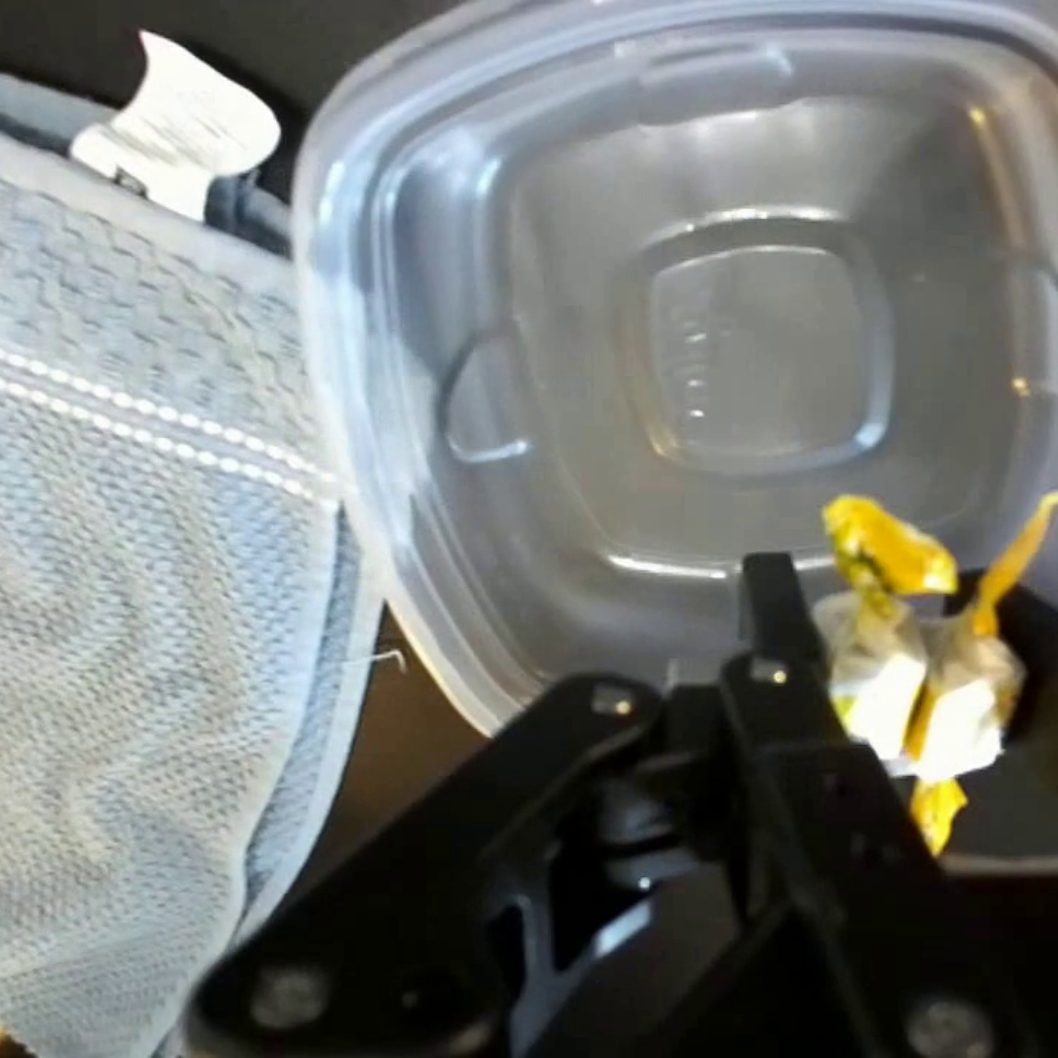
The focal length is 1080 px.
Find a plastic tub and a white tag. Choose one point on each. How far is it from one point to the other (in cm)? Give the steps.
Plastic tub: at (753, 259), depth ~ 24.9 cm
White tag: at (191, 134), depth ~ 24.0 cm
Difference in the image plane ~ 12.8 cm
Depth difference = 24.9 - 24.0 = 0.9 cm
Straight-line distance = sqrt(difference in the image plane**2 + depth difference**2) = sqrt(12.8**2 + 0.9**2) = 12.8 cm
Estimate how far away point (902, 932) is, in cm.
7.7
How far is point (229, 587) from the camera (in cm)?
29.2
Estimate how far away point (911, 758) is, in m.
0.154
